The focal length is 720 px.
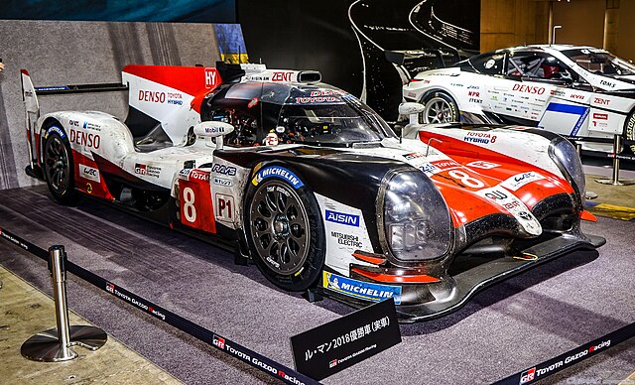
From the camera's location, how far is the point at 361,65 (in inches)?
441

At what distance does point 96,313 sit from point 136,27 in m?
5.09

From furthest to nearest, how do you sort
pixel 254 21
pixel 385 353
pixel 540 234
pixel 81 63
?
pixel 254 21, pixel 81 63, pixel 540 234, pixel 385 353

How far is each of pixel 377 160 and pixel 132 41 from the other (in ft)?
17.3

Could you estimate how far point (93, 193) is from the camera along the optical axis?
567 centimetres

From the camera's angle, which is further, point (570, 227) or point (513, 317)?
point (570, 227)

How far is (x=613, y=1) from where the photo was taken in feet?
46.4

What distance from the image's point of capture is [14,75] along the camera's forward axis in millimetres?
7242

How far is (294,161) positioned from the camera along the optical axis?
378cm

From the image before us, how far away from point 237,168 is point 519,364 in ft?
6.27

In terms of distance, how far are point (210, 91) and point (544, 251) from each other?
2.72m

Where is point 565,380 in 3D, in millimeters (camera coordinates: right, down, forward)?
(1023, 777, 2969)

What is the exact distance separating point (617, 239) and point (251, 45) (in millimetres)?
6022

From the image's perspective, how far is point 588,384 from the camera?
294cm

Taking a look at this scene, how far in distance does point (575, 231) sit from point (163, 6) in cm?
597

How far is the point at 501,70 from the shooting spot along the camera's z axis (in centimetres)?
855

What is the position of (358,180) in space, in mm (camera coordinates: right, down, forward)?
(199, -60, 3475)

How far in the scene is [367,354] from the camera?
2.81 meters

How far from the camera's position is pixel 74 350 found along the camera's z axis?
3.39 metres

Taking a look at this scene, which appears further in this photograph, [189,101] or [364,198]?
[189,101]

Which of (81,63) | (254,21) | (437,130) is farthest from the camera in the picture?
(254,21)

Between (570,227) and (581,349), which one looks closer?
(581,349)

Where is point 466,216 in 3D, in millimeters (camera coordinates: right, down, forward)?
(773, 126, 3717)
